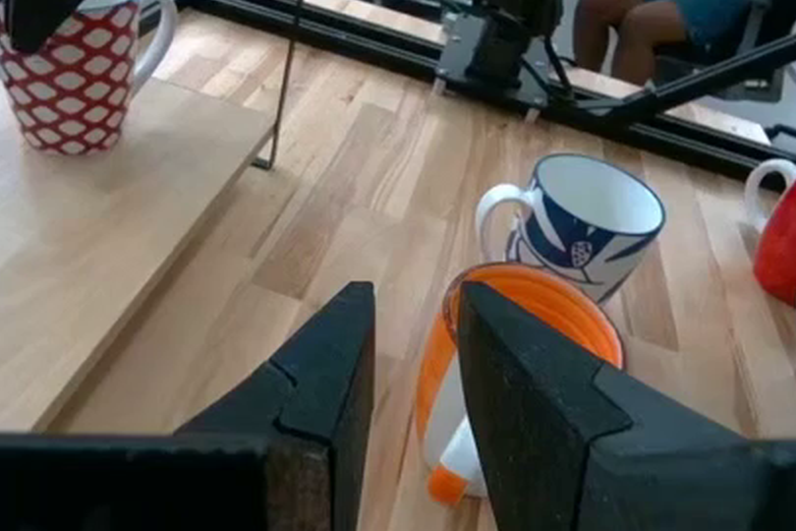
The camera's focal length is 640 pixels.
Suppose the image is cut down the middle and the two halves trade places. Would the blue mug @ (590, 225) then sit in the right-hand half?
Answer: No.
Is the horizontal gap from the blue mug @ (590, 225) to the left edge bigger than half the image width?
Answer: Yes.
